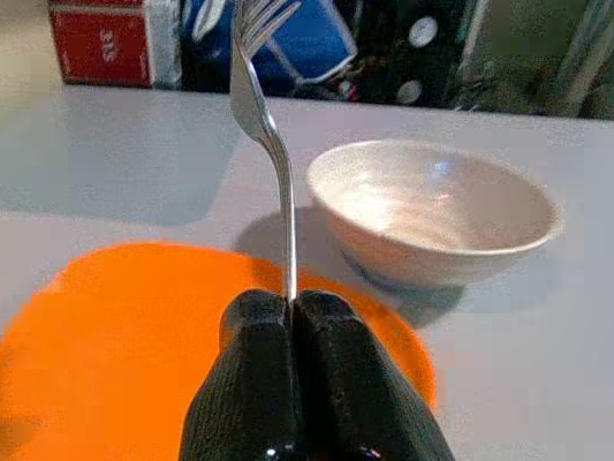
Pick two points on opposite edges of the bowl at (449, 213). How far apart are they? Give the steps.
Real size ≈ 13.5 cm
Endpoints: (325, 213), (559, 213)
Size in pixels = 559 - 325 = 234 px
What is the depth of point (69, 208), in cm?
38.5
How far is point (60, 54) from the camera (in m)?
0.71
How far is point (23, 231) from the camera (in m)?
0.35
